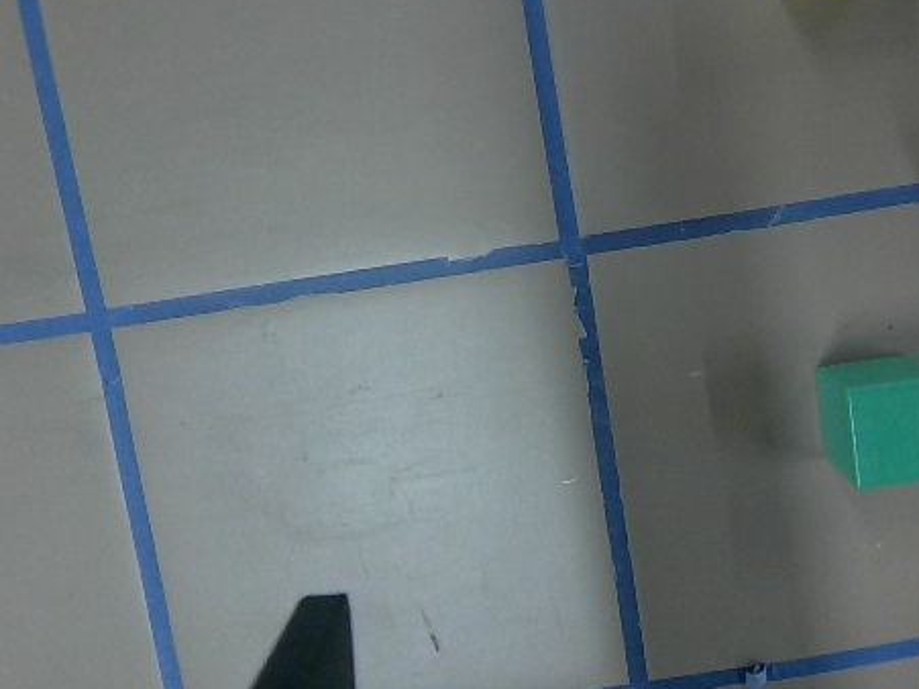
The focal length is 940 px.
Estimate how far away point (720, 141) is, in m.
0.471
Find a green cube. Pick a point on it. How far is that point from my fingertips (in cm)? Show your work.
Where the fingertips would meet: pixel (632, 608), depth ≈ 16.0 cm
Green cube: pixel (887, 408), depth ≈ 44.2 cm
Forward = object depth - fingertip depth = 44.2 - 16.0 = 28.2 cm
Right of the fingertips ≈ 14.0 cm
Down from the fingertips ≈ 0.9 cm
Total distance = sqrt(forward^2 + right^2 + down^2) = sqrt(28.2^2 + 14.0^2 + 0.9^2) = 31.5 cm
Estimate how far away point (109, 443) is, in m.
0.479
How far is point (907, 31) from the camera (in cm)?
46.8
